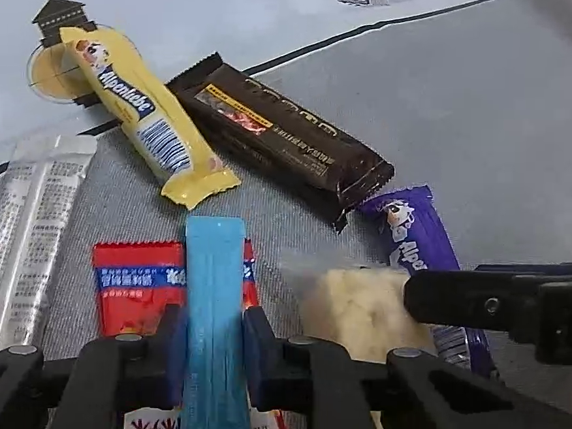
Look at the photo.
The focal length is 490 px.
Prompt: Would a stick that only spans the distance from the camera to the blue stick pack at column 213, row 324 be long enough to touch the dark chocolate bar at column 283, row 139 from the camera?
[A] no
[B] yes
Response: A

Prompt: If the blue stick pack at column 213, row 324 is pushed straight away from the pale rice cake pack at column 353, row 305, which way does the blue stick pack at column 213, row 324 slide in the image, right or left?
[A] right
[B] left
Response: B

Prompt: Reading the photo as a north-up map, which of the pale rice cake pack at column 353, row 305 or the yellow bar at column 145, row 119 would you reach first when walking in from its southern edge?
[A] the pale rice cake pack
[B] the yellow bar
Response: A

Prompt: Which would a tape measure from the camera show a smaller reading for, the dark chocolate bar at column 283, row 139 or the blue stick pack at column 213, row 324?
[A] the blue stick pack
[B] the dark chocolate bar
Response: A

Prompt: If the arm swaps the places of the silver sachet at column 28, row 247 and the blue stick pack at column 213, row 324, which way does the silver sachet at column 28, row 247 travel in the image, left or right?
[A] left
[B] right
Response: B

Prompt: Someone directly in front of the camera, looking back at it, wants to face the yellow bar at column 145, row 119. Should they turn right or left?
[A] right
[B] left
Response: A

